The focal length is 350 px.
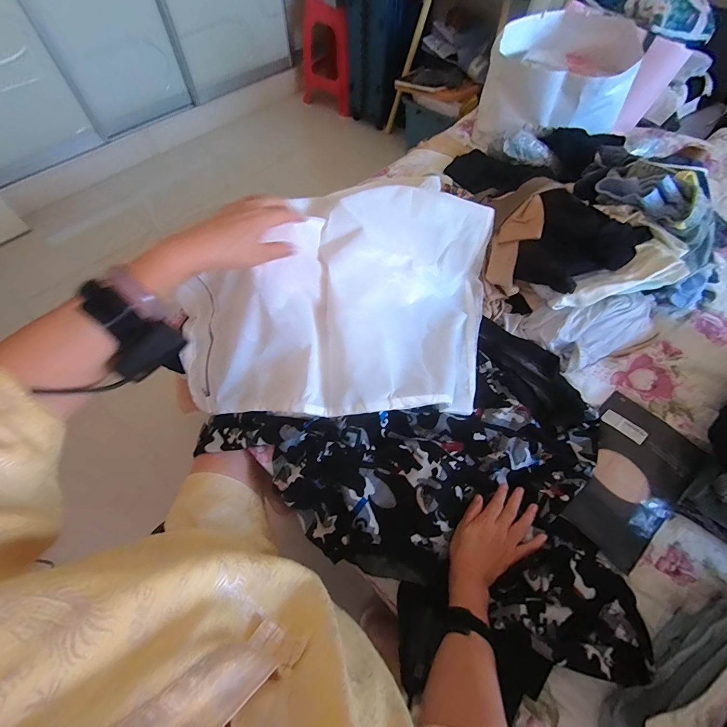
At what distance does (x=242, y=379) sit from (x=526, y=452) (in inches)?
19.34

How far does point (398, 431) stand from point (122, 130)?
77.18 inches

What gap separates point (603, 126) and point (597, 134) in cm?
2.7

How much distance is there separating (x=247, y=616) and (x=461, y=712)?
229 mm

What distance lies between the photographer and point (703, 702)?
36.9 centimetres

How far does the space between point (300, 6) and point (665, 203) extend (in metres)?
2.200

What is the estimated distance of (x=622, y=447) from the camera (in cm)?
58.2

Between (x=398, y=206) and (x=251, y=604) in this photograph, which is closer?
(x=251, y=604)

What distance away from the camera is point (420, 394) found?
0.539m

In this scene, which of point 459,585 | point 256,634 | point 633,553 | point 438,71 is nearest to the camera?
point 256,634

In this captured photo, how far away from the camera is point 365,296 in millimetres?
599

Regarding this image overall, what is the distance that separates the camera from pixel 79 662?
18.2cm

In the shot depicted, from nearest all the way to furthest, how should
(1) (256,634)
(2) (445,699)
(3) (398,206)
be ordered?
(1) (256,634) < (2) (445,699) < (3) (398,206)

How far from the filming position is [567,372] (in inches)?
25.99

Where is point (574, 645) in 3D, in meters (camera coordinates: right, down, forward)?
(0.267, 0.357, 0.437)

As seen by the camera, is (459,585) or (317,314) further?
(317,314)

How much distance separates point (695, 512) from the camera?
559 mm

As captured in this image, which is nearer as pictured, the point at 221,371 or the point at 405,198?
the point at 221,371

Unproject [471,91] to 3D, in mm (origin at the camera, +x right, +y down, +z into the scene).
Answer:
(474, -1190, 1510)

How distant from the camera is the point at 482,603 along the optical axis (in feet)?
1.483

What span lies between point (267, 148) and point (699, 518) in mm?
2368

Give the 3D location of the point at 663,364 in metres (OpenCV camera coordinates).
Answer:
(0.599, 0.002, 0.689)

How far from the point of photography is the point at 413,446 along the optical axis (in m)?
0.559
